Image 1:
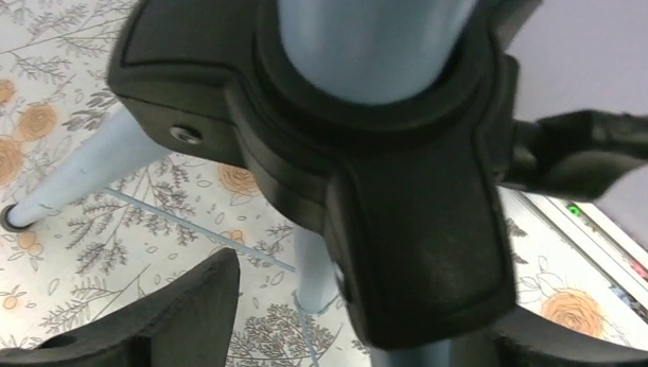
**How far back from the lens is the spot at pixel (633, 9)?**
Roughly 23.3 cm from the viewpoint.

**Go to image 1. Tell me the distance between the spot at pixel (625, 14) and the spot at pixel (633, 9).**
I get 0.6 cm.

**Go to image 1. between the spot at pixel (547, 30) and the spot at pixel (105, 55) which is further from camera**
Probably the spot at pixel (105, 55).

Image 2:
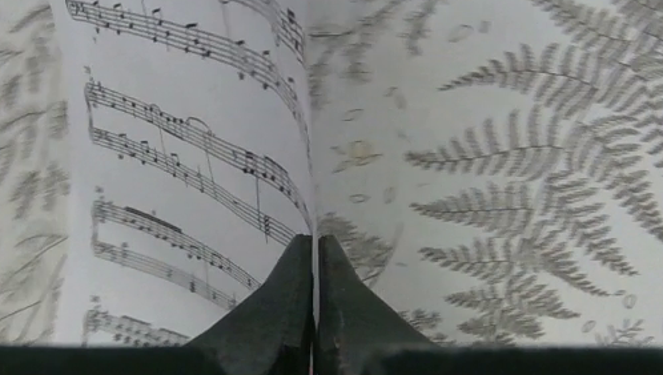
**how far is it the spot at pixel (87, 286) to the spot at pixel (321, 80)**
About 13.9 cm apart.

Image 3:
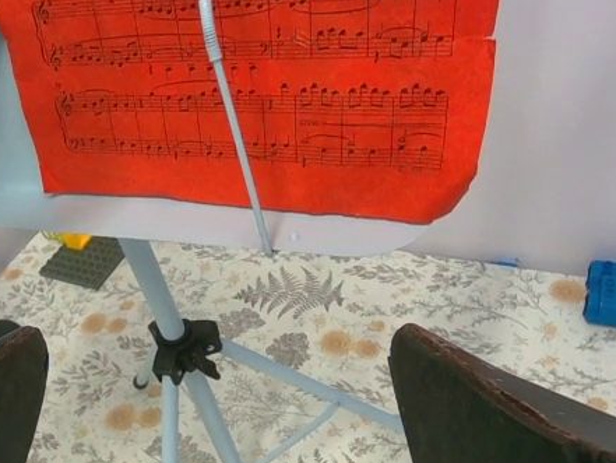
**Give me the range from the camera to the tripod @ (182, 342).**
It's about 45.7 cm away.

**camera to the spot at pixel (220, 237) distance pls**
It's about 26.6 cm away.

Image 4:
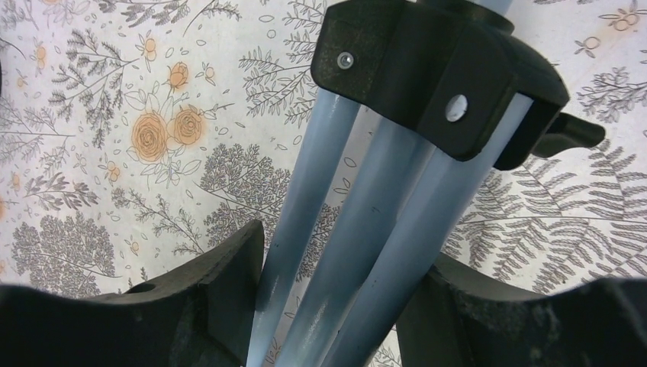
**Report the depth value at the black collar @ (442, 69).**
I'd estimate 8.0 cm.

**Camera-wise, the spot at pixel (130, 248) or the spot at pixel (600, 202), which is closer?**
the spot at pixel (600, 202)

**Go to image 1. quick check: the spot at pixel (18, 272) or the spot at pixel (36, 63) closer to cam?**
Should be the spot at pixel (18, 272).

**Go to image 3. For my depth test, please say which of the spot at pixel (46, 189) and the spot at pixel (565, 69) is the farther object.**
The spot at pixel (565, 69) is deeper.

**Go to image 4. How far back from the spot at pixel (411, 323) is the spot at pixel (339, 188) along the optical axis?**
10.6 cm, approximately.

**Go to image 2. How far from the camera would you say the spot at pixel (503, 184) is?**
Roughly 21.8 cm.

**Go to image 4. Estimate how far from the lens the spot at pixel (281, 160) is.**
The depth is 22.1 cm.

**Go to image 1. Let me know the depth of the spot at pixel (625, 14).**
About 23.8 cm from the camera.

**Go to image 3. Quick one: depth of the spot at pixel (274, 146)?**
About 25.8 cm from the camera.

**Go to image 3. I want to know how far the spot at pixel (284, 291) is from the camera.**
Roughly 85.7 cm.

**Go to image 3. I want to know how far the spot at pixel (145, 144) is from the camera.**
The camera is 27.3 cm from the spot at pixel (145, 144).

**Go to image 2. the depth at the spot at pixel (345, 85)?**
Close to 22.9 cm.

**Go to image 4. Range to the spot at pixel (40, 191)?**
Approximately 32.2 cm.

